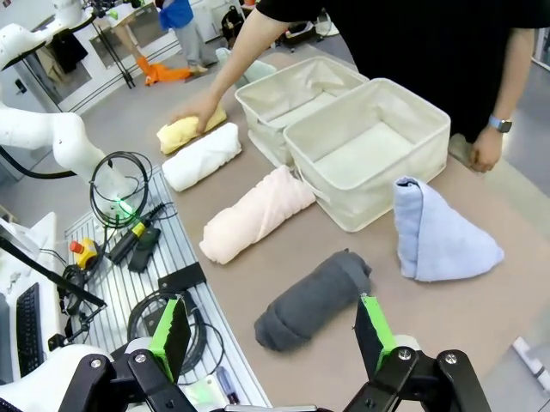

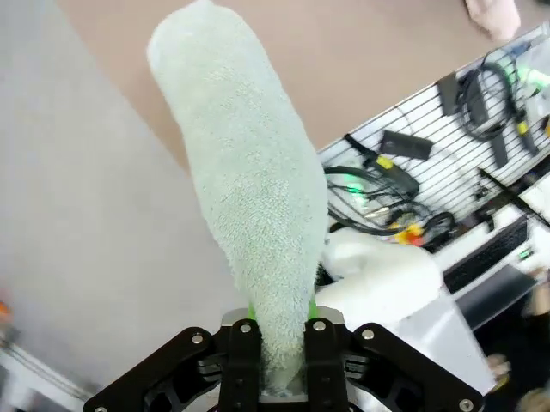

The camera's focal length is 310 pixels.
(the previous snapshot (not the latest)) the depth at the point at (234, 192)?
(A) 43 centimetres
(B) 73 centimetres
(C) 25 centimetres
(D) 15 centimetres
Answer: B
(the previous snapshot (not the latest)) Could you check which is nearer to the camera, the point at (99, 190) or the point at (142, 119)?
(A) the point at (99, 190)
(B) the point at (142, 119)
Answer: A
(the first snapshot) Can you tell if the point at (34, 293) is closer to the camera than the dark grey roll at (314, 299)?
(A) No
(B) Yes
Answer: A
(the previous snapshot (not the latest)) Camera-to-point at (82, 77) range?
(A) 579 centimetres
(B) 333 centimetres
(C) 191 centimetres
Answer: B
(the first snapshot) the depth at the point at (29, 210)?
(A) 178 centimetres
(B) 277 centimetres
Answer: B
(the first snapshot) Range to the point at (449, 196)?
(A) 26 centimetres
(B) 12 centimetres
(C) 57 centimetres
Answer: C
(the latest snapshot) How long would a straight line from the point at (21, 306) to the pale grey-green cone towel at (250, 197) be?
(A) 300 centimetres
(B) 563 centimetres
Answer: A
